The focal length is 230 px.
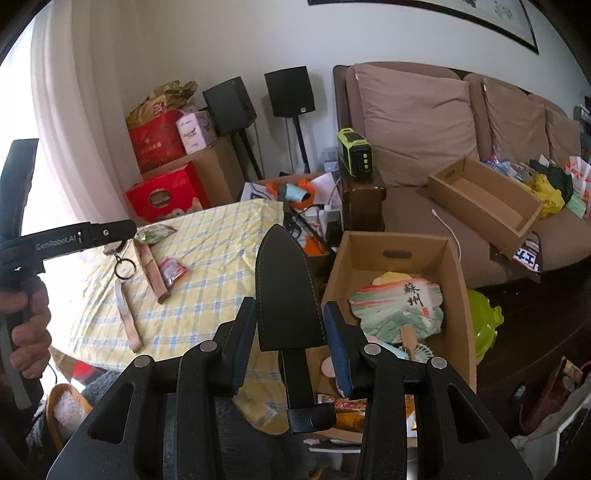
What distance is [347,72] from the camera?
76.5cm

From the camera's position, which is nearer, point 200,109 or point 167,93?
point 167,93

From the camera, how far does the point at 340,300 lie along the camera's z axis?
1.417 ft

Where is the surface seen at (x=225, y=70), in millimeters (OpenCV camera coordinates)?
(-326, -882, 867)

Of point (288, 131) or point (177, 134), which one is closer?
point (177, 134)

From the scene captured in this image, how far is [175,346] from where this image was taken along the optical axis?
0.755ft

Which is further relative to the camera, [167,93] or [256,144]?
[256,144]

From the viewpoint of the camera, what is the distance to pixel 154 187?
757 millimetres

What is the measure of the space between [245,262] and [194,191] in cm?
59.1

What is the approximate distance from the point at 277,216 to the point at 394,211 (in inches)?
16.64

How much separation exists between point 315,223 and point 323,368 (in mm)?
488

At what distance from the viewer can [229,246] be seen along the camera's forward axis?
1.214 feet

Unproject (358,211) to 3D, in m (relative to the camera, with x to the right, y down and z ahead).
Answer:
(0.154, -0.076, 0.490)

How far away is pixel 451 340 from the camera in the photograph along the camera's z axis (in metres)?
0.285

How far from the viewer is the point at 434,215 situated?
0.589 m

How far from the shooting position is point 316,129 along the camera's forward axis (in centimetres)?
106.9

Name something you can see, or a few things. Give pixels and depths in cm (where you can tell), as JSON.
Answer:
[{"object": "open cardboard box", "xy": [458, 295], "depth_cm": 30.0}, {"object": "ring", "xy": [125, 268]}, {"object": "painted hand fan", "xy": [399, 307], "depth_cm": 39.6}, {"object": "black leather sheath", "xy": [286, 292], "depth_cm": 12.6}, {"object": "brown sofa", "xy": [417, 122], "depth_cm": 66.5}]
